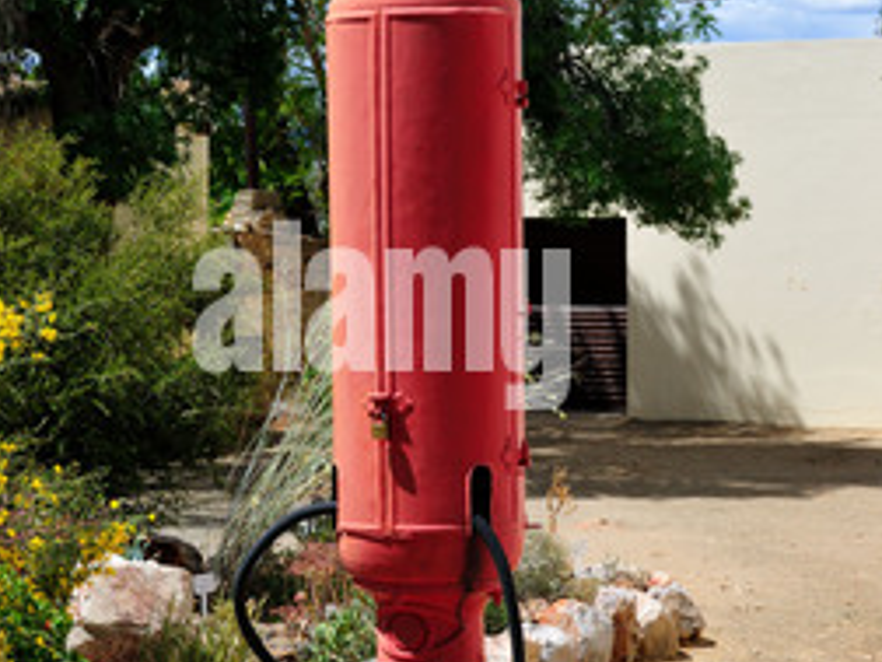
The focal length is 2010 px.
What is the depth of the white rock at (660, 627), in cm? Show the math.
Opposite edges: (650, 593), (656, 661)
Real size ≈ 31.5 cm
Apparent size = √((656 − 650)² + (661 − 593)²) = 68 px
Distance = focal length × real size ÷ apparent size = 2010 × 31.5 ÷ 68 = 931.1 cm
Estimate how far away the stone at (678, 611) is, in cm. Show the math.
Opposite edges: (661, 582), (698, 642)
Real size ≈ 33.0 cm
Apparent size = √((698 − 661)² + (642 − 582)²) = 70 px
Distance = focal length × real size ÷ apparent size = 2010 × 33.0 ÷ 70 = 947.6 cm
